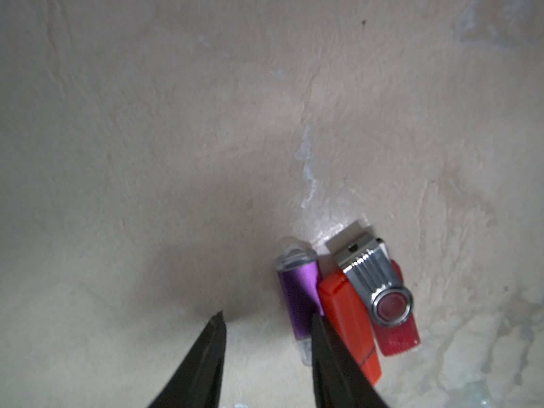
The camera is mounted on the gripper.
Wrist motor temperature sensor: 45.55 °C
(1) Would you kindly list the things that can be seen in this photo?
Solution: There are dark gripper fingers, a purple item with clear ends, an orange-red item, and a red item with a silver metal swivel part, all on a worn grey surface.
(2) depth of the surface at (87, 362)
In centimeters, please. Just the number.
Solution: 9.8
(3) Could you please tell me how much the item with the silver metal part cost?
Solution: I'm sorry, but its price can't be told from a photo.
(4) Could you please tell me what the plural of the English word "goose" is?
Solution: Geese.
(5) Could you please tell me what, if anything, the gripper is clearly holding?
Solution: Nothing is clearly held.
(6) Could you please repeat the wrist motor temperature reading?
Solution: The wrist motor temperature reading is 45.55 °C.
